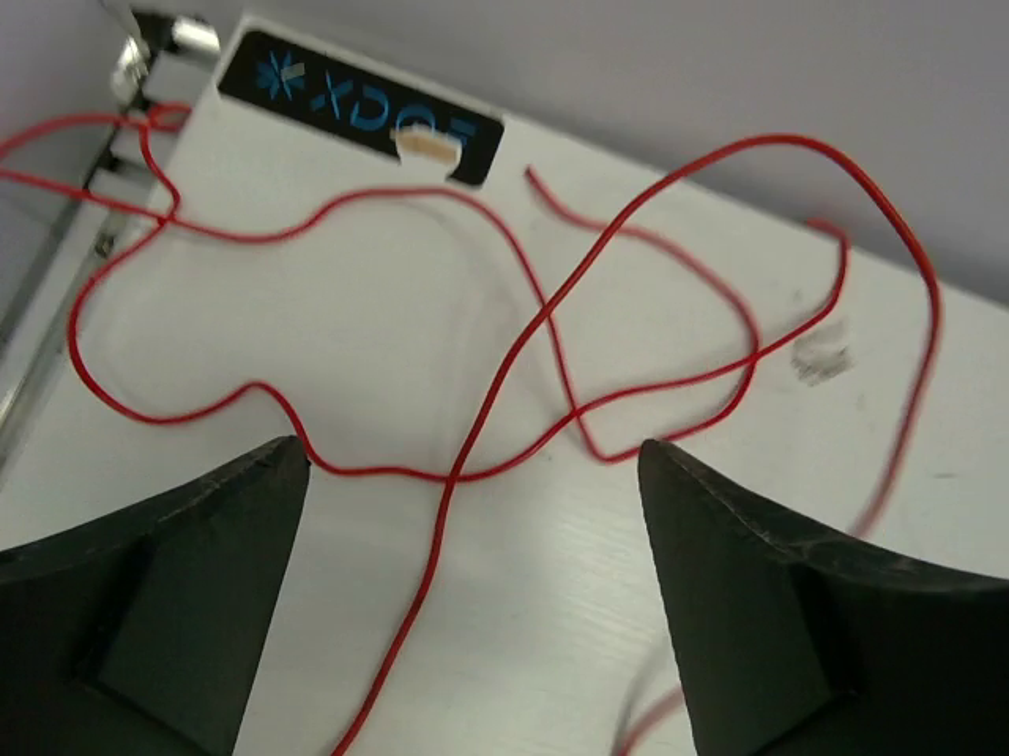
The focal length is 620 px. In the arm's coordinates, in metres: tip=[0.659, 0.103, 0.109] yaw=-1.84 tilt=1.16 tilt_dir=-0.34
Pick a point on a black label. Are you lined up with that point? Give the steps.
Black label: at (295, 82)
Going straight down, the gripper lands at: (445, 486)
Gap right in the image: about -0.064 m
Gap up in the image: about 0.156 m
Image right, in the arm's axes = (cos(yaw), sin(yaw)) = (cos(-1.84), sin(-1.84)) = (-0.266, -0.964)
Image up, in the arm's axes = (-sin(yaw), cos(yaw)) = (0.964, -0.266)
Move = gap right * image right + gap up * image up = -0.064 * (-0.266, -0.964) + 0.156 * (0.964, -0.266) = (0.167, 0.020) m
Target = tip + move = (0.659, 0.103) + (0.167, 0.020) = (0.826, 0.123) m
Length of the move = sqrt(0.167^2 + 0.020^2) = 0.168 m
Lined up (within 0.02 m)? 0.168 >= 0.02, so no
